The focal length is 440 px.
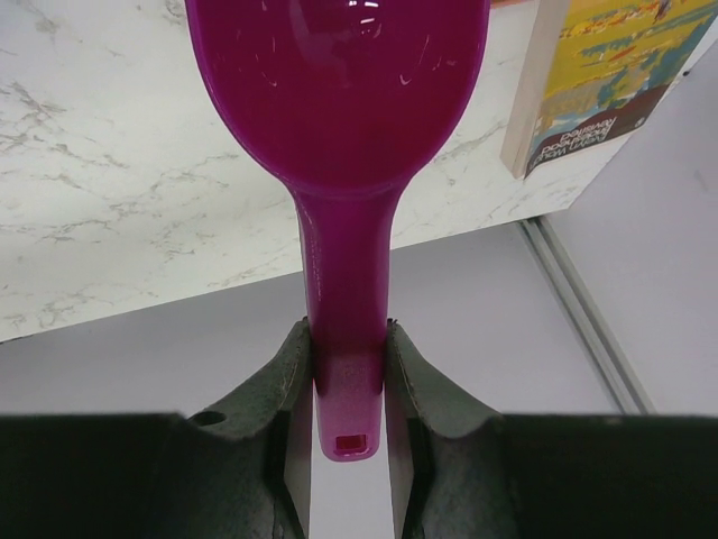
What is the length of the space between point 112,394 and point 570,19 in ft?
1.771

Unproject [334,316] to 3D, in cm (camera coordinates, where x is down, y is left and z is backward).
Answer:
(1.2, 0.6, -11.9)

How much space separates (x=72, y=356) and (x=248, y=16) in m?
0.539

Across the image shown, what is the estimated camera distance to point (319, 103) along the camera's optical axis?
0.288 feet

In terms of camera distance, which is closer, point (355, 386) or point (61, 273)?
point (355, 386)

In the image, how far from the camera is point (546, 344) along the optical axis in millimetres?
547

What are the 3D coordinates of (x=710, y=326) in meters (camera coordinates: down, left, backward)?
(0.053, -0.335, -0.411)

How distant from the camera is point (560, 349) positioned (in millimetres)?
545

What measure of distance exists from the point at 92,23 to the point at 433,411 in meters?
0.233

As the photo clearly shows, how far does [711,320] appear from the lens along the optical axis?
0.408 meters

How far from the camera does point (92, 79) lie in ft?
0.742

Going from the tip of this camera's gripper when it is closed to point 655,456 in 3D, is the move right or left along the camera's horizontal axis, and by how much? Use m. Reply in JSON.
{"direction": "right", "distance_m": 0.024}

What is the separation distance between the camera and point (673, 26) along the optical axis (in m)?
0.287

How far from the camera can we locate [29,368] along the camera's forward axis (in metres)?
0.490

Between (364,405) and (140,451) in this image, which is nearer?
(140,451)

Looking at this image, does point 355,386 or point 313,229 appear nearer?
point 313,229

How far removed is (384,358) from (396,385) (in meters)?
0.034

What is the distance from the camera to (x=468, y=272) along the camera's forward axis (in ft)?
1.915

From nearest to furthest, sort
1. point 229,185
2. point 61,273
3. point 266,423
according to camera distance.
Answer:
point 266,423
point 229,185
point 61,273

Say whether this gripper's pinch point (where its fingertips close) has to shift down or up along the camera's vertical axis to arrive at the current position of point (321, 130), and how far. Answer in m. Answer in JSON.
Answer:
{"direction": "up", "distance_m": 0.050}

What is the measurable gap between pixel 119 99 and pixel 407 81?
0.711ft

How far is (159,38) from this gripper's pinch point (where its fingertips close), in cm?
18.2

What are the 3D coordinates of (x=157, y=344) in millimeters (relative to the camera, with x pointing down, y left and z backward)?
(86, 233, -511)

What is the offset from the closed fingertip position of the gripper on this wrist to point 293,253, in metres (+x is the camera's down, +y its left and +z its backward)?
(-0.039, 0.064, -0.304)

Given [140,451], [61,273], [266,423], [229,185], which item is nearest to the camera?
[140,451]

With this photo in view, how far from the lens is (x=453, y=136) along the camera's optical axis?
1.185 feet

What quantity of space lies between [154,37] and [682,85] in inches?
16.91
